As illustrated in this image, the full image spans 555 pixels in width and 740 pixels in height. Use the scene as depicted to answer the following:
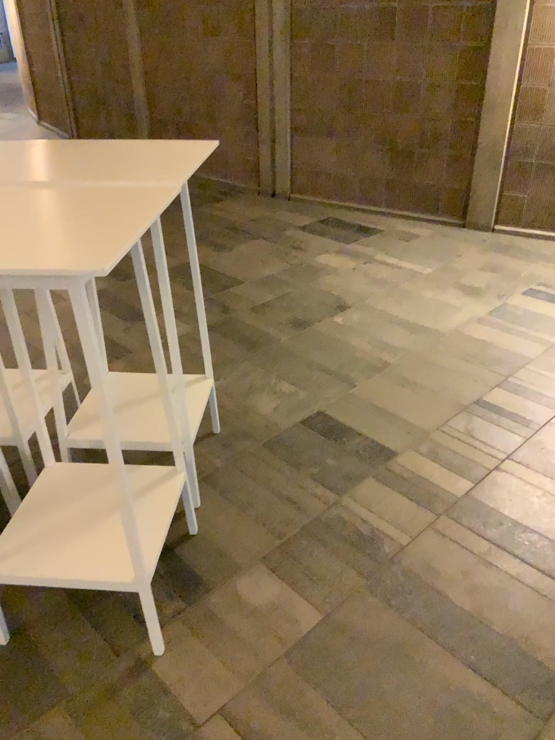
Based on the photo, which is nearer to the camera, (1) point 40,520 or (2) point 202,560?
(1) point 40,520

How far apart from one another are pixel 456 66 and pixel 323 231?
5.01ft

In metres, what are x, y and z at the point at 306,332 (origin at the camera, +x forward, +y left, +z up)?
(3.44, -0.17, 0.17)

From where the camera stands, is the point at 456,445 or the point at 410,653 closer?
the point at 410,653

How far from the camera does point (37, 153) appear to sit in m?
1.98

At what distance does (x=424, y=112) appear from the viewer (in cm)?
475

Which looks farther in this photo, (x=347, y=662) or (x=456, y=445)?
(x=456, y=445)

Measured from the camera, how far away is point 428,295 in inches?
152

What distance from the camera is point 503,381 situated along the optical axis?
2945 mm

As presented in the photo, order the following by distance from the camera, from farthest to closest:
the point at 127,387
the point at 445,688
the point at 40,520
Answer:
the point at 127,387
the point at 40,520
the point at 445,688

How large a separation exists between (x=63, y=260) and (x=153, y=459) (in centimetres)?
107

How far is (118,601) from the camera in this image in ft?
6.16

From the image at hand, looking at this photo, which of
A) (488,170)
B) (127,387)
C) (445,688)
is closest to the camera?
(445,688)

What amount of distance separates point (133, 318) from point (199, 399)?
1.40 meters

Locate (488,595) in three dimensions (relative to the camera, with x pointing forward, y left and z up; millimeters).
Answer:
(1883, -651, -716)

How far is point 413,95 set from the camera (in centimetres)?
475

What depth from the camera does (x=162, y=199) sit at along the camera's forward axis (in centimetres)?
150

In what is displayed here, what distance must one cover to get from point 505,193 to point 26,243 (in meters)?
4.25

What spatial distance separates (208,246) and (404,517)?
10.1 feet

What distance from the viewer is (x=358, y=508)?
7.31 ft

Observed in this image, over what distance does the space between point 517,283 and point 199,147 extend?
8.70ft

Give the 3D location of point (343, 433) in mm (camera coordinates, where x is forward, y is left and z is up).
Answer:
(2619, -289, -306)

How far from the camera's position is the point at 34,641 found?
1772 mm
